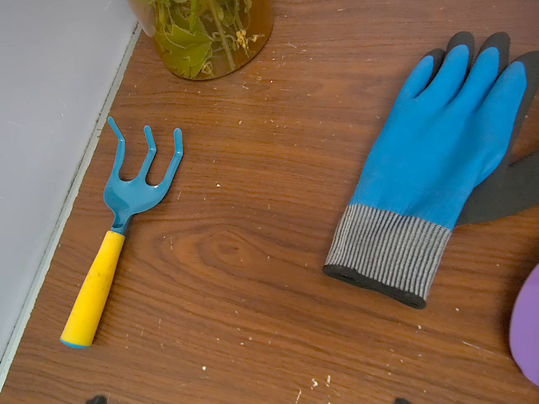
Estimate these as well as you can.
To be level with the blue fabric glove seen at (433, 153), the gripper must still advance 179 mm.
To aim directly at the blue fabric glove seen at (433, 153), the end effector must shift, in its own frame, up.
